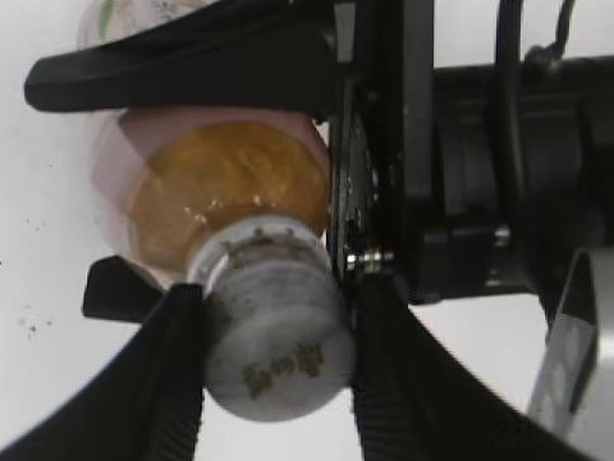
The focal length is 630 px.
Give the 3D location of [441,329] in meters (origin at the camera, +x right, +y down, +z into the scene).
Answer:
(0.097, 0.071, 0.459)

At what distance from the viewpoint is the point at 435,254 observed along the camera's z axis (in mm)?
146

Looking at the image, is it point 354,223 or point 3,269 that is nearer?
point 354,223

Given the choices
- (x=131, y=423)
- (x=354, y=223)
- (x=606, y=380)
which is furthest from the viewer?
(x=354, y=223)

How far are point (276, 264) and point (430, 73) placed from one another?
0.182 feet

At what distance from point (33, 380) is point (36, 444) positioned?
0.352 meters

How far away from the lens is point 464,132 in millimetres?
146

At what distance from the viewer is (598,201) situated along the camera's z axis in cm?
14.2

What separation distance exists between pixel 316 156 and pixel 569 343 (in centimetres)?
7.6

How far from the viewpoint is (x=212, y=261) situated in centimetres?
12.6

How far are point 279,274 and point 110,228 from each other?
0.061 meters

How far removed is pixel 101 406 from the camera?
0.080m

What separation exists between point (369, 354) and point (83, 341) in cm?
32.1

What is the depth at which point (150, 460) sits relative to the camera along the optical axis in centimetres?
7.3

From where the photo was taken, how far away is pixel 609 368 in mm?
102

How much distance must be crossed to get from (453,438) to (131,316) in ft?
0.497

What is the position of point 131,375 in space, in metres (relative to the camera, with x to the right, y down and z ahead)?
(-0.024, 0.020, 0.087)

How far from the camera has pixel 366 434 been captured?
0.108 m

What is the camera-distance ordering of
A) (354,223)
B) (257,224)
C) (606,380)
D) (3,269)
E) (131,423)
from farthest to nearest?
(3,269)
(354,223)
(257,224)
(606,380)
(131,423)

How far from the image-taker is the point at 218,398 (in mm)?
113

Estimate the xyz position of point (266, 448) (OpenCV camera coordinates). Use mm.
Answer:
(-30, 162, 474)

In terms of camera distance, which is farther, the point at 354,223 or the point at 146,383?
the point at 354,223

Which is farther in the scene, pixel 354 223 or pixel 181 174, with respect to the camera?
pixel 354 223
